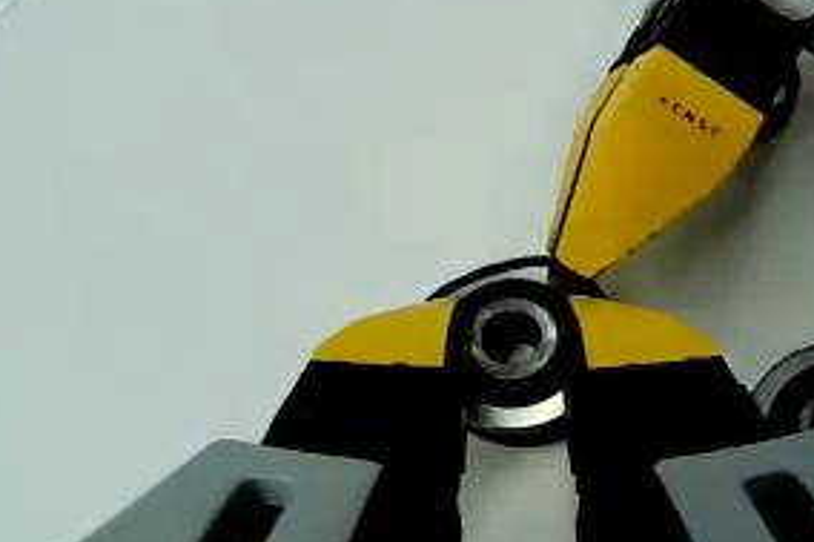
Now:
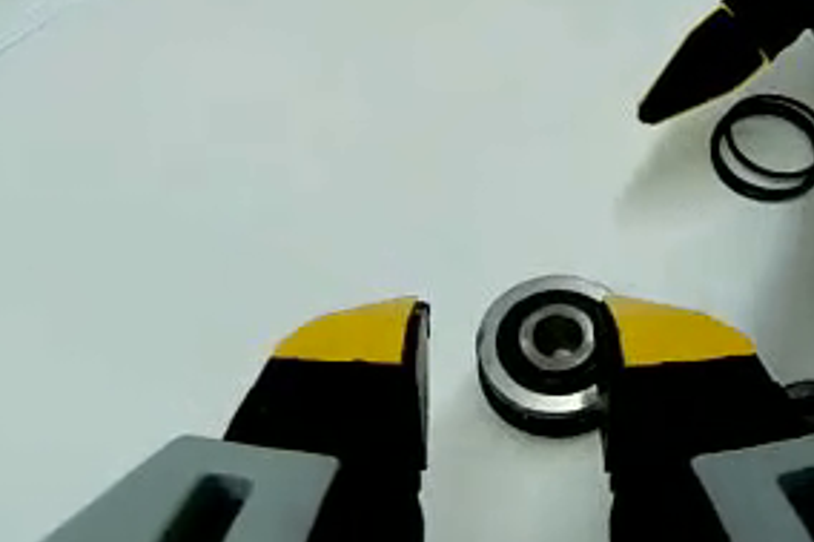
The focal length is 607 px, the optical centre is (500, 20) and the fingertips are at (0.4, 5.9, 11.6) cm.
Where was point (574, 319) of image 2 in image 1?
[530, 315]
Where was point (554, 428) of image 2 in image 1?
[515, 440]
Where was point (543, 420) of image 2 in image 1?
[501, 433]
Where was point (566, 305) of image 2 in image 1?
[519, 299]
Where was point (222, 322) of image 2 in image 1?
[189, 336]
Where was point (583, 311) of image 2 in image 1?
[541, 306]
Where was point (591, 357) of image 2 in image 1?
[552, 359]
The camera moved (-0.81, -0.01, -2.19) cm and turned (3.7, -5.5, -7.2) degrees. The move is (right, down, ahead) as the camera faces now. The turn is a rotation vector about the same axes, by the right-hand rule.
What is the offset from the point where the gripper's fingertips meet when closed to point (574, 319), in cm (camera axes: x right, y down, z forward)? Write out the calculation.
In image 1: (530, 315)
Lens distortion: noticeable, but triangulation still works here
With the camera's turn undone = (530, 315) rotated by (-3.7, 5.5, 7.2) degrees = (549, 372)
Disparity in y = 372 - 319 = 53 px
Pixels from centre = 372 - 20 = 352 px
Depth = (focal length × move down - pixels from centre × move ahead) / disparity = (607 × (-0.01) - 352 × (-2.19)) / 53 = (-6.07 - (-770.88)) / 53 = 764.81 / 53 = 14.4 cm
Right of the camera ≈ 1.9 cm
Down from the camera ≈ 7.8 cm
From the fingertips = (right, down, depth) - fingertips = (1.9, 7.8, 14.4) - (0.4, 5.9, 11.6) = (1.5, 1.9, 2.8) cm
Would the fingertips close on that exact spot? no
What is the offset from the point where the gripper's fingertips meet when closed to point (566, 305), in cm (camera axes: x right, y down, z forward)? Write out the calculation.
In image 1: (519, 299)
Lens distortion: noticeable, but triangulation still works here
With the camera's turn undone = (519, 299) rotated by (-3.7, 5.5, 7.2) degrees = (540, 353)
Disparity in y = 353 - 305 = 48 px
Pixels from centre = 353 - 20 = 333 px
Depth = (focal length × move down - pixels from centre × move ahead) / disparity = (607 × (-0.01) - 333 × (-2.19)) / 48 = (-6.07 - (-729.27)) / 48 = 723.2 / 48 = 15.1 cm
Right of the camera ≈ 1.8 cm
Down from the camera ≈ 7.7 cm
From the fingertips = (right, down, depth) - fingertips = (1.8, 7.7, 15.1) - (0.4, 5.9, 11.6) = (1.4, 1.8, 3.5) cm
Would the fingertips close on that exact spot? no
